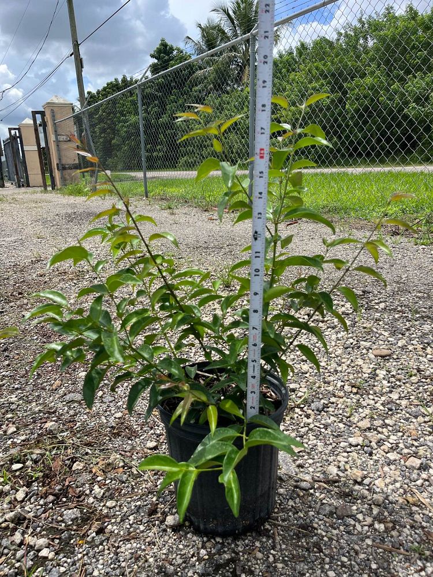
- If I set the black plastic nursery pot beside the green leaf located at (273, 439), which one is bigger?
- The black plastic nursery pot.
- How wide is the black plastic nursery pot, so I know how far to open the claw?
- 18.1 cm.
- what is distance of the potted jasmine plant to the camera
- 92.9 cm.
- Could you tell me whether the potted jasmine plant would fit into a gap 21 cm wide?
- Nope.
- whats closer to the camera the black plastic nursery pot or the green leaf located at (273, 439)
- The green leaf.
